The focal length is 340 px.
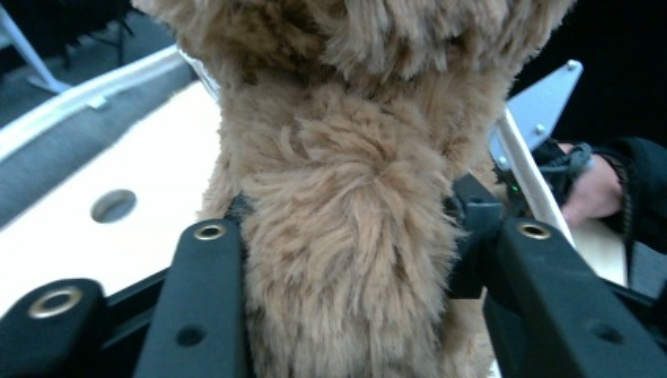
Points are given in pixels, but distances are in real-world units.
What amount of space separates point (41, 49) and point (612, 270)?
2.354 metres

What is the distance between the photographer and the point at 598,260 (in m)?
0.339

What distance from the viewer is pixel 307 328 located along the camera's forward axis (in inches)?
2.62

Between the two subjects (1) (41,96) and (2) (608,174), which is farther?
(1) (41,96)

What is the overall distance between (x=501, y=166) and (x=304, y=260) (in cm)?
28.1

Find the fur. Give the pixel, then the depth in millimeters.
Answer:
(346, 237), 70 millimeters

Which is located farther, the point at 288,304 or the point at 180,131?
the point at 180,131

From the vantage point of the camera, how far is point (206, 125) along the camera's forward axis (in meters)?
0.483

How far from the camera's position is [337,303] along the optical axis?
0.067 m

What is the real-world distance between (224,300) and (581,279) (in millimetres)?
64

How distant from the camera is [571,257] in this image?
6.8 centimetres

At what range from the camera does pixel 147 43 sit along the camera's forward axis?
183.0 centimetres

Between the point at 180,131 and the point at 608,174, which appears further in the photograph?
the point at 180,131

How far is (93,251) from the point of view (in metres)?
0.353

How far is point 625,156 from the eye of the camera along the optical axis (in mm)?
298

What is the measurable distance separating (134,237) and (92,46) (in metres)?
2.105

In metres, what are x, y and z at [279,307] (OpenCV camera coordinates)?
(-0.011, 0.023, 0.067)

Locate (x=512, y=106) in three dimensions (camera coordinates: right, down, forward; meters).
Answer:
(0.139, -0.065, 0.265)
